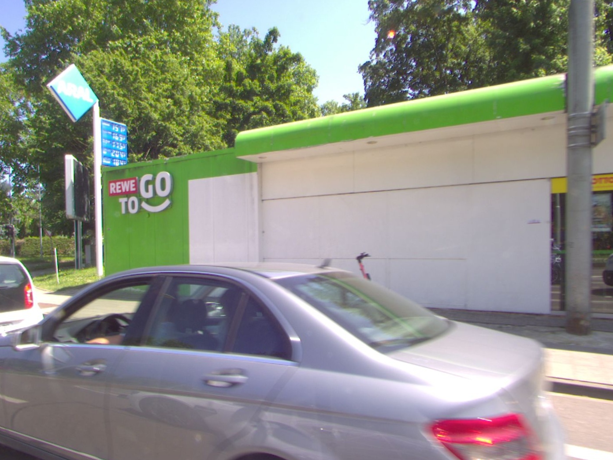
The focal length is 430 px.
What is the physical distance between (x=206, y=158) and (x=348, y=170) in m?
4.04

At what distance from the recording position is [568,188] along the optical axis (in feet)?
26.6

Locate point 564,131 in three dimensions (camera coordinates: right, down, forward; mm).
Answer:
(4536, -1672, 8125)

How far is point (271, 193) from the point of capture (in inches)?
427

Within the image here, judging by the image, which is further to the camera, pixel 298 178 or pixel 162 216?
pixel 162 216

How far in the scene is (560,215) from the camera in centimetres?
817

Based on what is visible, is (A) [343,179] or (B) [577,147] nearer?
(B) [577,147]

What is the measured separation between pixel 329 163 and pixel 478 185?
126 inches

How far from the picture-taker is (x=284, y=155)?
10278mm

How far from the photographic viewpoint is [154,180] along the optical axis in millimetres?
12290

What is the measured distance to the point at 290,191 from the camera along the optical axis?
1055 cm

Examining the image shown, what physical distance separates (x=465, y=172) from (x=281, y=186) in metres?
4.17

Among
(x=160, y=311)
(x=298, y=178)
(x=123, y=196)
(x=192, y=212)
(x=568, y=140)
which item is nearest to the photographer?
(x=160, y=311)

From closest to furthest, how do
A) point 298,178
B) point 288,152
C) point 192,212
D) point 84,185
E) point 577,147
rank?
point 577,147
point 288,152
point 298,178
point 192,212
point 84,185

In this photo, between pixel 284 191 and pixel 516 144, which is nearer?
pixel 516 144

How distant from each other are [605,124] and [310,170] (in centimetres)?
568

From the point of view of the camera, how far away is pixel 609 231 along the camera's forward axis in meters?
7.82

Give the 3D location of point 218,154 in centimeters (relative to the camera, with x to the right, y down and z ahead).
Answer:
(-233, -191, 1134)

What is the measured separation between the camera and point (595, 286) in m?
7.03

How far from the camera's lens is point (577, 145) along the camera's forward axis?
6.87 meters

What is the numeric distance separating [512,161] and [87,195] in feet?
68.4

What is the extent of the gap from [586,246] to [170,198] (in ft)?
31.8

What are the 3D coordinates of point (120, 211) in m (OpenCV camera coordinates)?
(-5.81, -0.57, 13.08)
